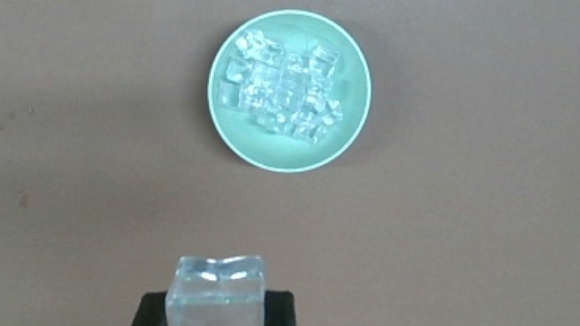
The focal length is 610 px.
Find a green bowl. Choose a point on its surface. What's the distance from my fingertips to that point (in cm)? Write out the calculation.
Where the fingertips would meet: at (216, 325), depth ≈ 16.4 cm
Green bowl: at (272, 151), depth ≈ 53.3 cm
Forward = object depth − fingertip depth = 53.3 − 16.4 = 36.9 cm
Right of the fingertips ≈ 2.5 cm
Down from the fingertips ≈ -1.7 cm
Straight-line distance = √(forward² + right² + down²) = √(36.9² + 2.5² + (-1.7)²) = 37.0 cm
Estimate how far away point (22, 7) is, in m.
0.535
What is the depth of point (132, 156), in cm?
55.8
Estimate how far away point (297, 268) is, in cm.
57.9
